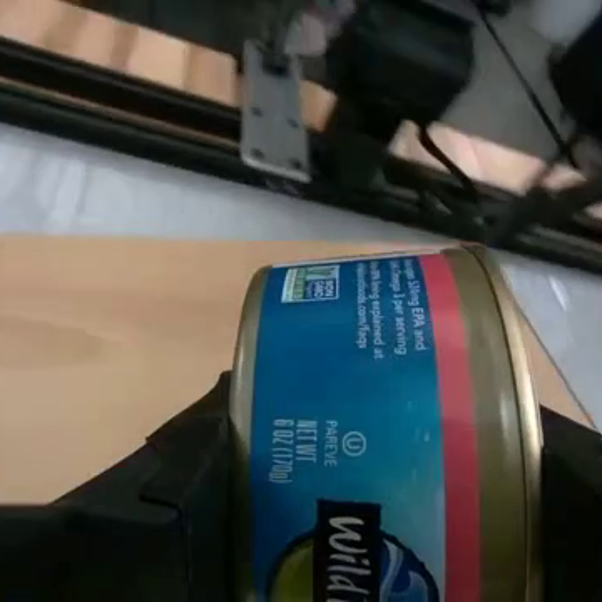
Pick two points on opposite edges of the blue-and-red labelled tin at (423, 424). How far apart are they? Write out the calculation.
Physical span ≈ 4.4 cm
Edge pixels: (231, 424), (540, 424)
Span in the image = 540 - 231 = 309 px
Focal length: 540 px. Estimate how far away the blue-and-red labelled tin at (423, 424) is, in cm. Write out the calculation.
Distance = focal length × physical span / span in the image = 540 × 4.4 / 309 = 7.7 cm
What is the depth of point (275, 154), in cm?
40.8
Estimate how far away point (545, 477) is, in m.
0.07
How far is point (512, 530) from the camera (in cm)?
7.4
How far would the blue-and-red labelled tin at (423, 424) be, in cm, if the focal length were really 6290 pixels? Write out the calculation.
Distance = focal length × physical span / span in the image = 6290 × 4.4 / 309 = 89.6 cm
